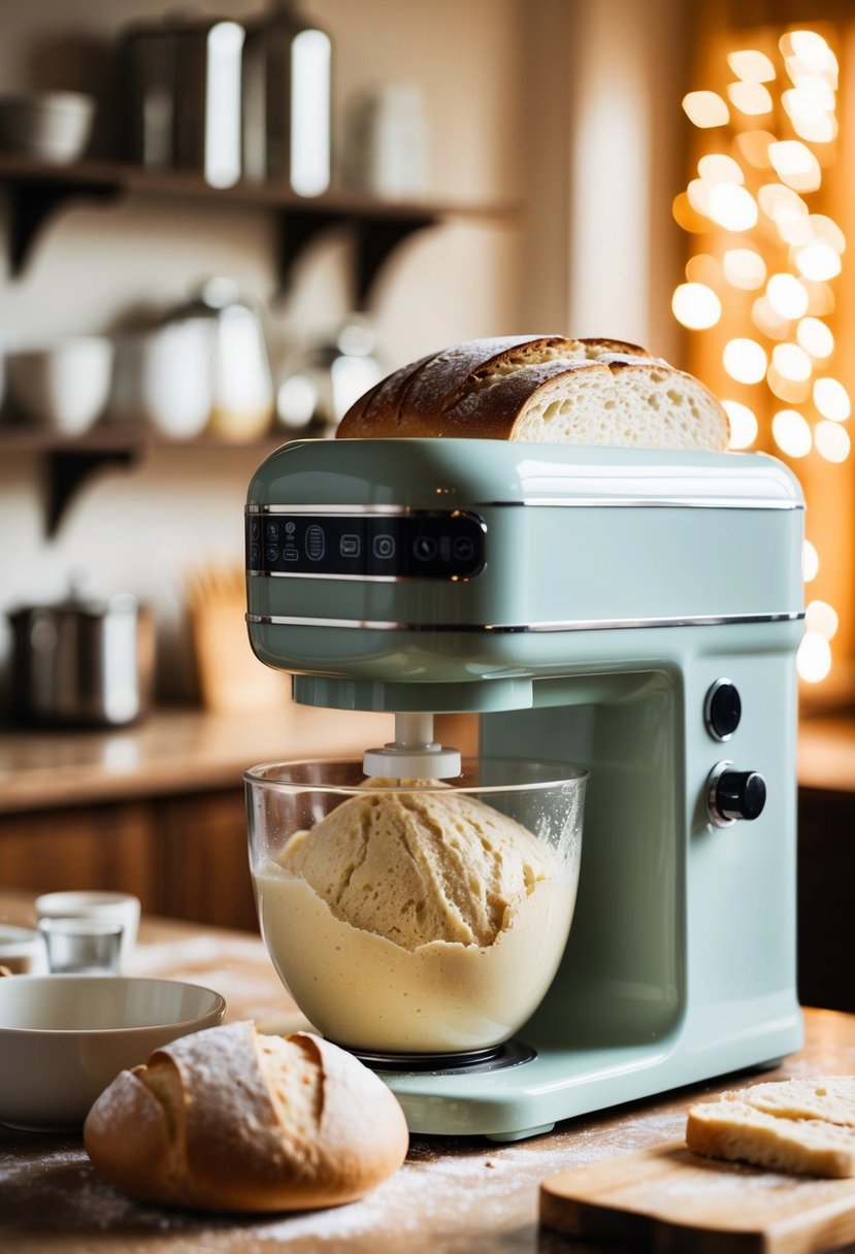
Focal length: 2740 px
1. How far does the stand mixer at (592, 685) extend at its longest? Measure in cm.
40.8 centimeters.
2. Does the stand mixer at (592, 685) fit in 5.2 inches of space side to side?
No.
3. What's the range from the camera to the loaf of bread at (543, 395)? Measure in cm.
157.7 centimeters.
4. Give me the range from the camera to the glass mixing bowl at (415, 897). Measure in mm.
1548 millimeters.
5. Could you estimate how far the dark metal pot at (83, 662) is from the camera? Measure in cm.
341.3 centimeters.
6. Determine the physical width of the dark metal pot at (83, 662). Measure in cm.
18.1 centimeters.
